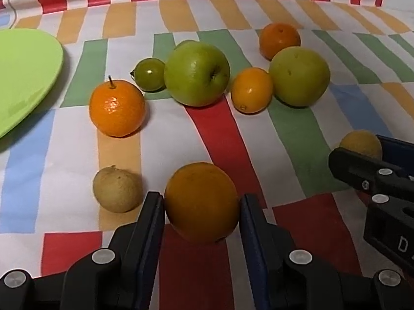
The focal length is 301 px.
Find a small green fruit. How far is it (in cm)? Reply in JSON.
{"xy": [151, 74], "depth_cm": 23.4}
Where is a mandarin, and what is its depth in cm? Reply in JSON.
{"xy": [117, 109], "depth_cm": 19.2}
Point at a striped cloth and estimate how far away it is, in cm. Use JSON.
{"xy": [48, 163], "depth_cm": 18.7}
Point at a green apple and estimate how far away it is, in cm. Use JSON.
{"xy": [198, 74], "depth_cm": 20.8}
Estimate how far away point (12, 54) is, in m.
0.277
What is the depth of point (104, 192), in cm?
15.4
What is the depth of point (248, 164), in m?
0.196
